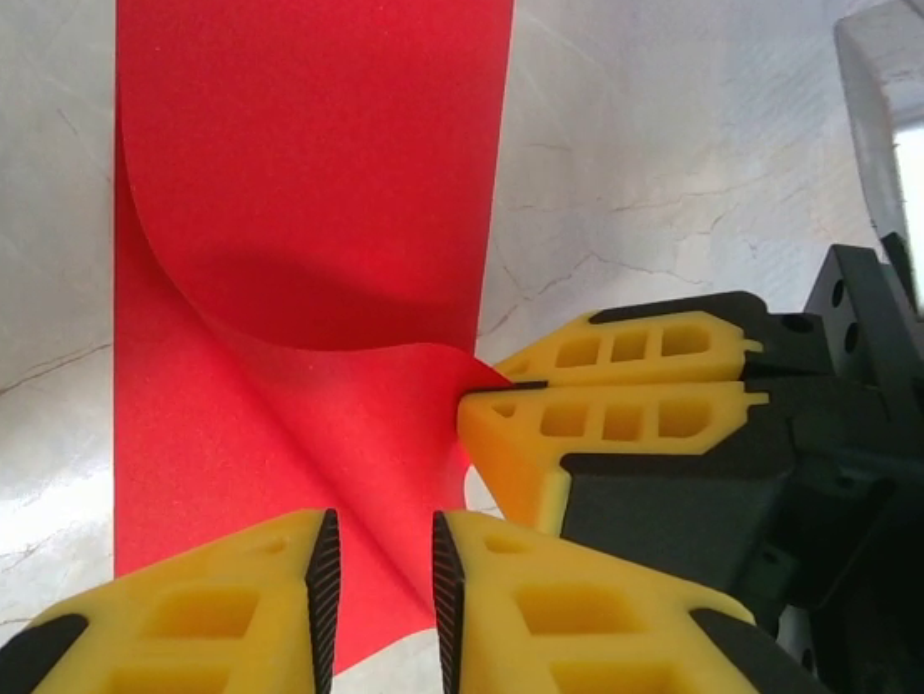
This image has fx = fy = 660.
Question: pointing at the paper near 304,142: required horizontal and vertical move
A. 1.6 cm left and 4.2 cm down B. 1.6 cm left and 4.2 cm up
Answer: B

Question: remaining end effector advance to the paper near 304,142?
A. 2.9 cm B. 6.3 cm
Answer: B

